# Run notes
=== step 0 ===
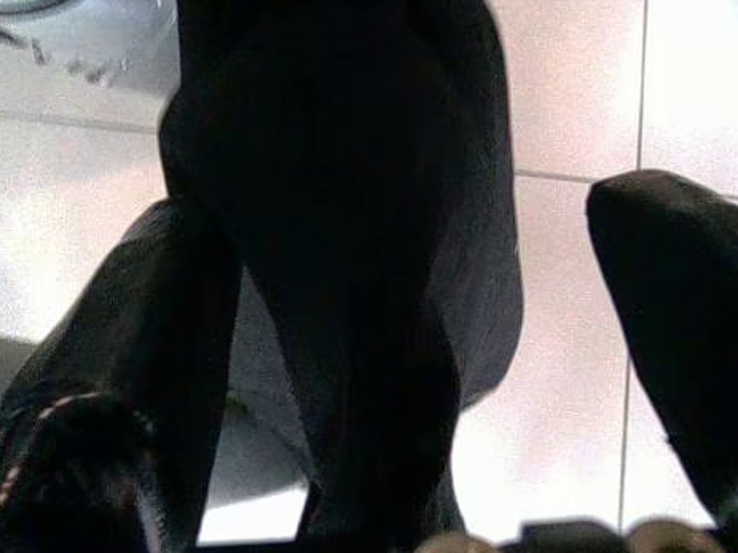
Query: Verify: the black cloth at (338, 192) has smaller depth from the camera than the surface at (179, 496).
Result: No.
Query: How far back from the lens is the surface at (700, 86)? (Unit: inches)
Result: 28.5
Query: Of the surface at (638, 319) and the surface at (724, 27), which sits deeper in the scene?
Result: surface at (724, 27)
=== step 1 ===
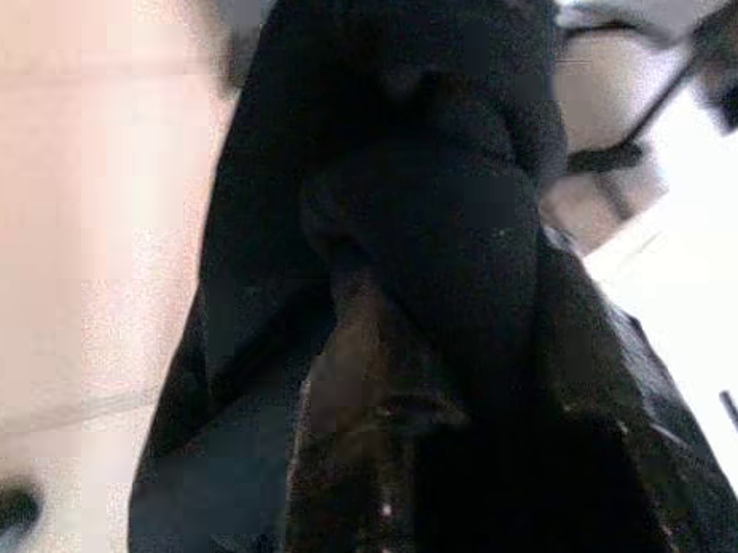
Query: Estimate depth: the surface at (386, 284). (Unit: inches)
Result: 2.6
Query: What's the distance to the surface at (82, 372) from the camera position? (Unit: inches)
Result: 29.9
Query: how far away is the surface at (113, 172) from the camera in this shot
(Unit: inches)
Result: 34.7
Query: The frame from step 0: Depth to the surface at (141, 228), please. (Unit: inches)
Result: 3.3
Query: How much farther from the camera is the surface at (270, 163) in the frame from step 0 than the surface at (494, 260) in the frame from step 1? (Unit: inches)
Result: 1.1
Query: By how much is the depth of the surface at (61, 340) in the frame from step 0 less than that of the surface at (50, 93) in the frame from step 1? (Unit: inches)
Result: 33.5
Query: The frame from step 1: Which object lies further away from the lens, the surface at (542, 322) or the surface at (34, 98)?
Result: surface at (34, 98)
